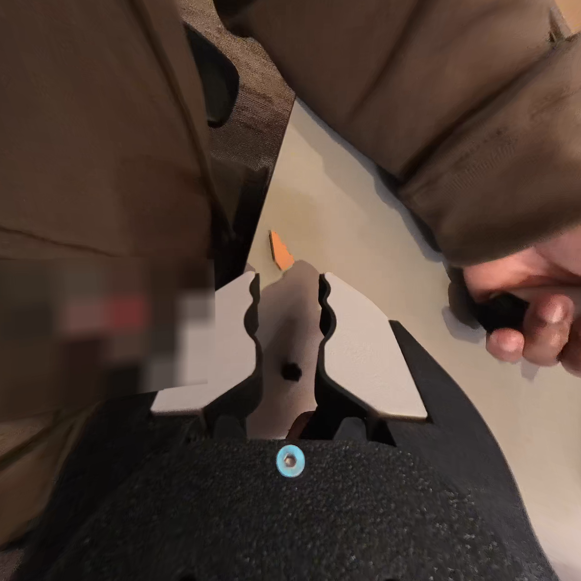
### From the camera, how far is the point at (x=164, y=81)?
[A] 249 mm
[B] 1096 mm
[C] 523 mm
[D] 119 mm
[D] 119 mm

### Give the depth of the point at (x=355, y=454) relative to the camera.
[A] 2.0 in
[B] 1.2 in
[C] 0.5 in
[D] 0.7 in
[A] 2.0 in

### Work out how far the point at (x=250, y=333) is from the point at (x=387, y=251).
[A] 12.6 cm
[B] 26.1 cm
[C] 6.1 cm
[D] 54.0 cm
[A] 12.6 cm

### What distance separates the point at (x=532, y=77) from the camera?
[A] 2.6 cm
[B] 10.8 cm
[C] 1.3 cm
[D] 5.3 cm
[B] 10.8 cm

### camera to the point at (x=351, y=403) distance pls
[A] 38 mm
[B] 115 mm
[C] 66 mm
[C] 66 mm

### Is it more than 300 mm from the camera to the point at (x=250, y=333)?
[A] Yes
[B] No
[B] No

